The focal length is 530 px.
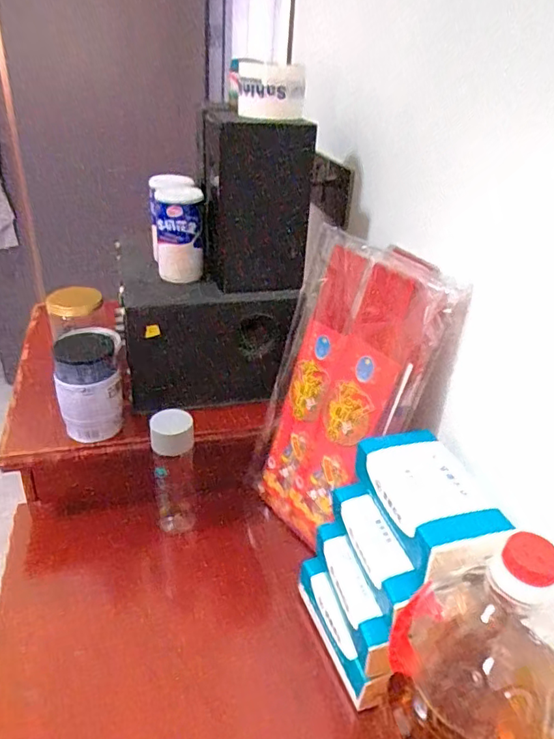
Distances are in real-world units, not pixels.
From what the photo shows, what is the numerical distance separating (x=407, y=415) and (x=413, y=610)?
0.892ft

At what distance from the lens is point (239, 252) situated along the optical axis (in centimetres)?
75.4

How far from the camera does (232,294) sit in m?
0.746

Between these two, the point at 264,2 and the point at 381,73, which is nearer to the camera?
the point at 381,73

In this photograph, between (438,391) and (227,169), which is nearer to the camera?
(438,391)

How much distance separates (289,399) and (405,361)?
0.209m

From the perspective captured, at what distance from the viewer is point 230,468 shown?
2.632ft

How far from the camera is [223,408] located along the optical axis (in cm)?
80.2

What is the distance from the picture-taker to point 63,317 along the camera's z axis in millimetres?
828

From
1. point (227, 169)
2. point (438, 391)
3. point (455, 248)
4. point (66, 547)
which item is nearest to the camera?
point (438, 391)

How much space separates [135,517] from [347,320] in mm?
422

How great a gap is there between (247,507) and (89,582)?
0.255 m

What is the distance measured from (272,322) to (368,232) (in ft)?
0.767

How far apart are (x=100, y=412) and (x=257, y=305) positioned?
263 millimetres

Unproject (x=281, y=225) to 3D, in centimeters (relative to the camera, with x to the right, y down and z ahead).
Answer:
(0.7, -20.0, 73.1)

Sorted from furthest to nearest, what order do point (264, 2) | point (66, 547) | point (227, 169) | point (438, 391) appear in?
point (264, 2) > point (66, 547) > point (227, 169) > point (438, 391)

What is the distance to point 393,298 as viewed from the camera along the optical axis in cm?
61.7

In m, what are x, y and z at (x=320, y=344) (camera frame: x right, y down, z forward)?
(0.059, -0.034, 0.706)

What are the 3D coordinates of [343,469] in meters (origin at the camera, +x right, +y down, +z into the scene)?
(0.085, 0.129, 0.680)

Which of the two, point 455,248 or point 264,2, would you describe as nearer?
point 455,248

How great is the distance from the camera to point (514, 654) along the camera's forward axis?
1.115ft

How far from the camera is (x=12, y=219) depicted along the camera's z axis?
5.992ft

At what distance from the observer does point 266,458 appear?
31.48 inches
